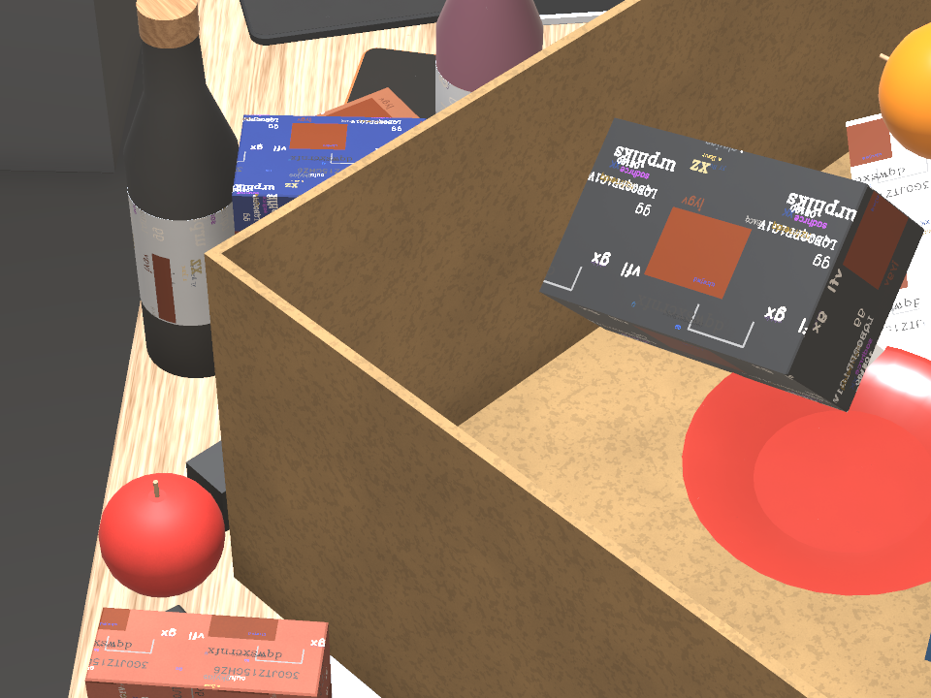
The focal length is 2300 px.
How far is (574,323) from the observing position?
4.205 feet

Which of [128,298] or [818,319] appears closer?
[818,319]

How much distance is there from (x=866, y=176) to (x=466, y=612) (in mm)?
400

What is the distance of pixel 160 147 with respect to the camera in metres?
1.173

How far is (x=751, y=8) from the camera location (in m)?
1.245

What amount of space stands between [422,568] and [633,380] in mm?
291

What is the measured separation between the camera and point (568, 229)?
113.4 centimetres

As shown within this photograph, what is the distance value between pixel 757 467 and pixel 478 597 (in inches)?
6.95

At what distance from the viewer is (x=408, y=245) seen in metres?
1.124

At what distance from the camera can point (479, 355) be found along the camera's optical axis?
122.5cm

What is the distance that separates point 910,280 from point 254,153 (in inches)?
13.86

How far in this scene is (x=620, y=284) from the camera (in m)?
1.105

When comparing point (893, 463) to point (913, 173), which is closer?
point (893, 463)

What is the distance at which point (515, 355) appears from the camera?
4.109 ft

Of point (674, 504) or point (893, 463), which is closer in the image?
point (893, 463)

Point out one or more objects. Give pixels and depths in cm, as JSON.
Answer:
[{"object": "bottle", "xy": [177, 187], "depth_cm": 118.1}]

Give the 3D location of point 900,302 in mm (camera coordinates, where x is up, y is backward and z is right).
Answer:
(24, -1211, 228)

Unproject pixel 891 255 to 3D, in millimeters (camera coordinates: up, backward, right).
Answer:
(43, -1068, 198)
